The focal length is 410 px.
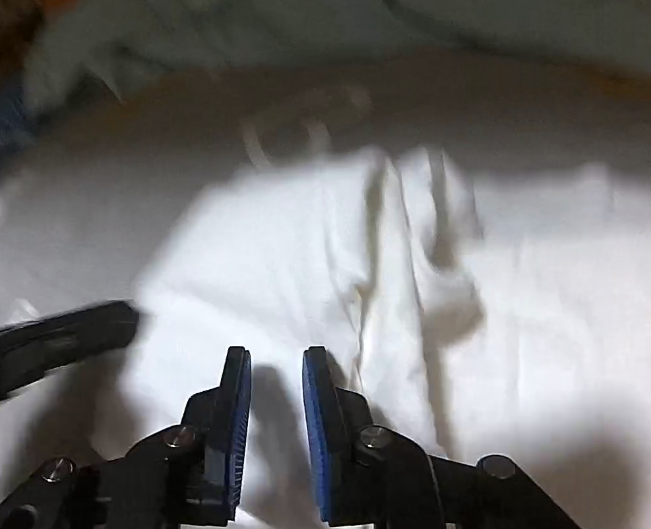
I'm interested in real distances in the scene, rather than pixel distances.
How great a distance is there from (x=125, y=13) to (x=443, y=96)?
0.530 m

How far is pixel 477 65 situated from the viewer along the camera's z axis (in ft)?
1.135

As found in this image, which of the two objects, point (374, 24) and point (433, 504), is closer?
point (433, 504)

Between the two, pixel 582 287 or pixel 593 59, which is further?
pixel 593 59

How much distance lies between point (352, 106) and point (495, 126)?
0.432ft

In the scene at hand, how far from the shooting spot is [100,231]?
298 mm

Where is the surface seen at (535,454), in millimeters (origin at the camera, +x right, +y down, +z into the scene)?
(83, 72, 129)

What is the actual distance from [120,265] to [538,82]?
0.383 m

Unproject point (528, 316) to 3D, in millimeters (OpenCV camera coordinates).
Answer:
(94, 24, 168)

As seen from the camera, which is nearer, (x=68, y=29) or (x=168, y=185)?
(x=168, y=185)

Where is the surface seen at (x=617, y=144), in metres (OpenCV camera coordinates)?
(0.219, -0.084, 0.233)

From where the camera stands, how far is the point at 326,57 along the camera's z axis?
440mm

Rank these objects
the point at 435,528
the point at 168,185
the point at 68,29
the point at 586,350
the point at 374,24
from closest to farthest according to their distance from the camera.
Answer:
the point at 435,528, the point at 586,350, the point at 168,185, the point at 374,24, the point at 68,29

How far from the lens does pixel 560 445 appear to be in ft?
0.420

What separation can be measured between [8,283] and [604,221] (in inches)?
17.85

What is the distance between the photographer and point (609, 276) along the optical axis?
168 millimetres

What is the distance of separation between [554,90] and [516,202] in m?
0.169

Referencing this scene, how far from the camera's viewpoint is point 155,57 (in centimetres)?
52.5

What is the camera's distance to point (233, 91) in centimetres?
43.3

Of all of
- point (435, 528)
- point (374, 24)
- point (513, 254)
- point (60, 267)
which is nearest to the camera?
point (435, 528)

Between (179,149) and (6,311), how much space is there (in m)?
0.223

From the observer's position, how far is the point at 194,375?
16.3cm

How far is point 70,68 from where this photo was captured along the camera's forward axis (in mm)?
522
